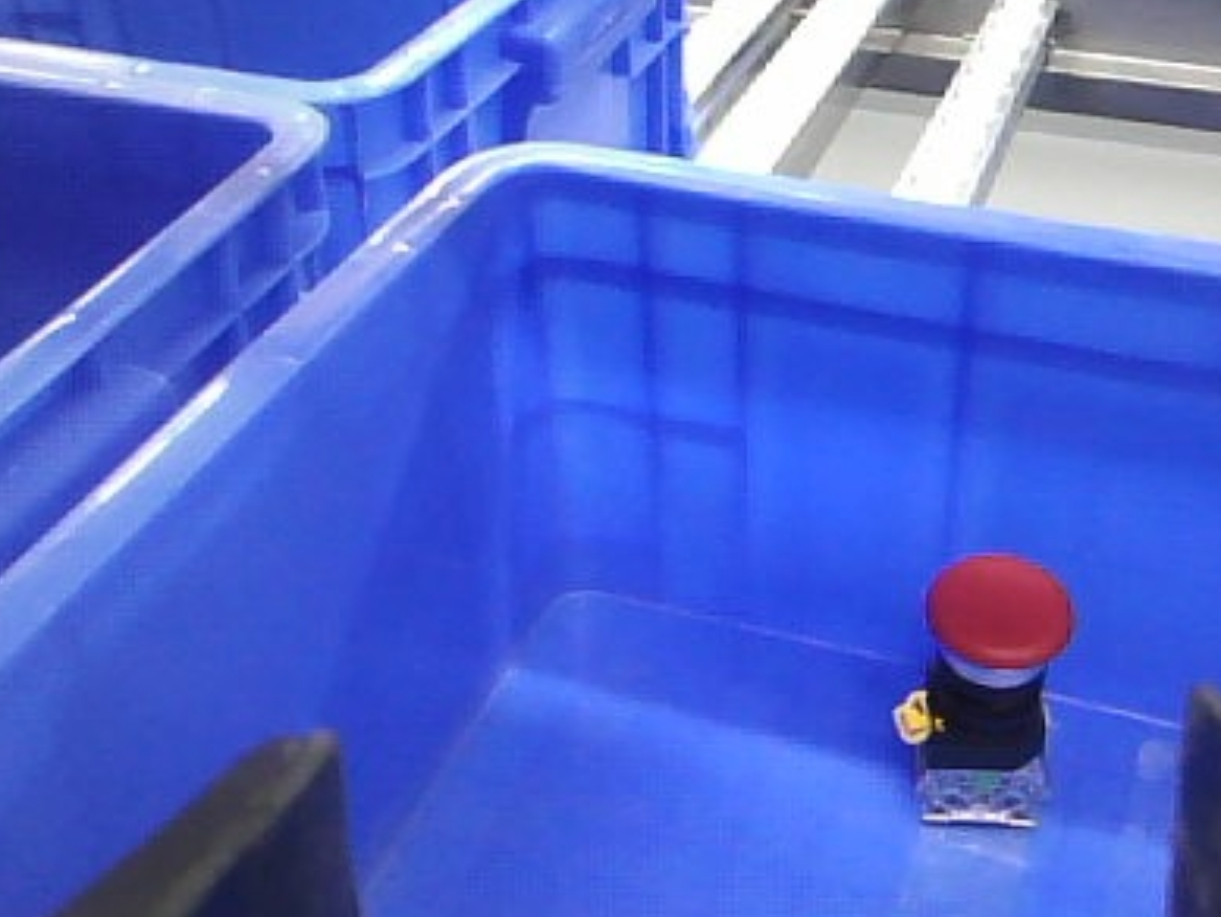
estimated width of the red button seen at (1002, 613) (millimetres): 37
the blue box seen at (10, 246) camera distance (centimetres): 50.4
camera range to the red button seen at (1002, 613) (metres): 0.390
